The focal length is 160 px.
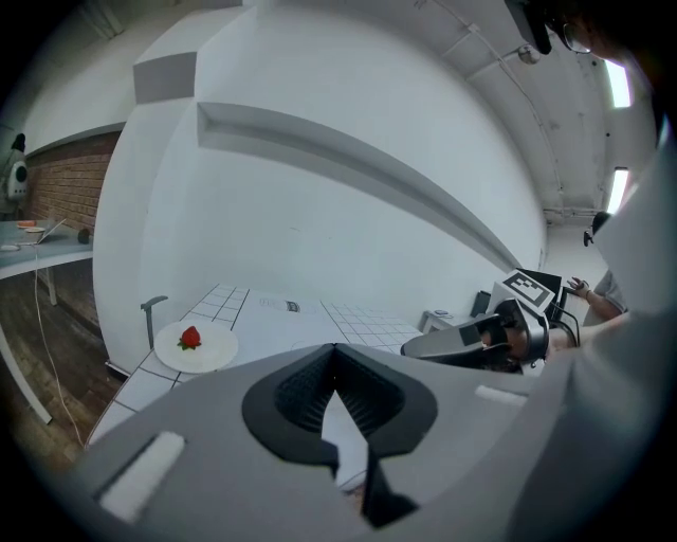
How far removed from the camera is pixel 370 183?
72.7cm

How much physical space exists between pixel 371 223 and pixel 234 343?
72.5 centimetres

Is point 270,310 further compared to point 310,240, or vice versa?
point 310,240

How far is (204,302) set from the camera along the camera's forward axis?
0.36 m

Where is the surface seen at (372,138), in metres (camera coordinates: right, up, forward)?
(0.140, 0.541, 0.544)

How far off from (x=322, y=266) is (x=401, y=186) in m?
0.60

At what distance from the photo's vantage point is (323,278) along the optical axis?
753 millimetres

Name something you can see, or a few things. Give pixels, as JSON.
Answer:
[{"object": "plate", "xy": [195, 346]}]

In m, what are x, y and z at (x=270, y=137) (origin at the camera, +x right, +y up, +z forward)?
(-0.310, 0.596, 0.567)

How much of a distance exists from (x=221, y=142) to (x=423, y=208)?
3.595 ft

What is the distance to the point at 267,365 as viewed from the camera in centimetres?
7.3

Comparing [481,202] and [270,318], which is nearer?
[270,318]

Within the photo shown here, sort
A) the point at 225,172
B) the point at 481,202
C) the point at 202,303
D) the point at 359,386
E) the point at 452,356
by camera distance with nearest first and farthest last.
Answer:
the point at 359,386
the point at 452,356
the point at 202,303
the point at 225,172
the point at 481,202

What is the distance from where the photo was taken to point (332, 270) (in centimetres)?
75.8

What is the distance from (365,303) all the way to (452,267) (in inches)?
27.20

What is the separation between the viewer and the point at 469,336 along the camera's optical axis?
4.60 inches

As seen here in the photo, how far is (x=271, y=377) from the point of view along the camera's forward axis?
0.209 ft

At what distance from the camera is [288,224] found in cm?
66.7
